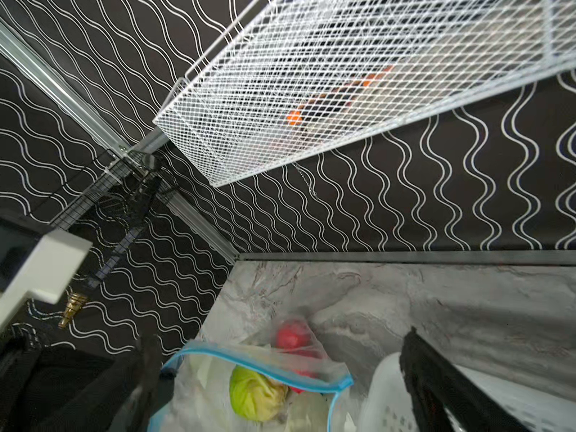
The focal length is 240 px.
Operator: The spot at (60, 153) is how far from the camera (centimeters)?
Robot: 51
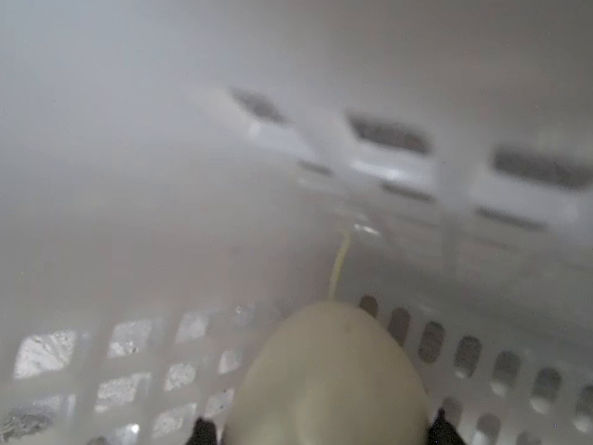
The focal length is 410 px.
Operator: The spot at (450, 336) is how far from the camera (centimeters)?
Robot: 10
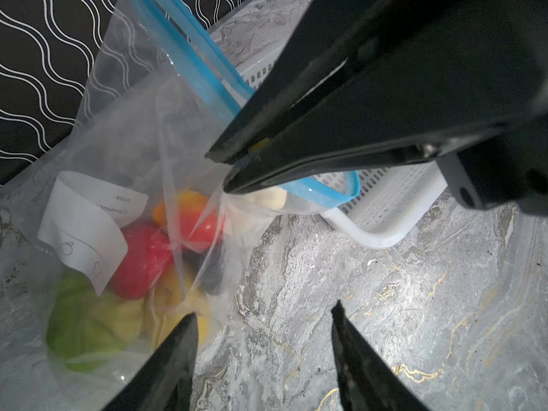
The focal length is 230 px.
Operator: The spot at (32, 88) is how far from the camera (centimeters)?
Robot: 31
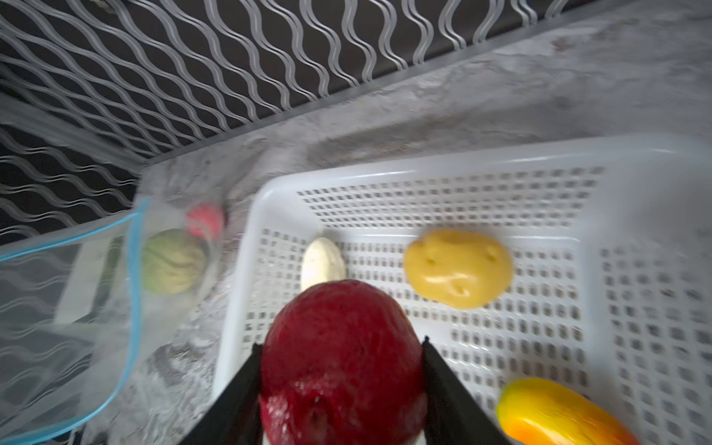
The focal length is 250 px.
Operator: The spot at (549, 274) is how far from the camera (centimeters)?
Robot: 23
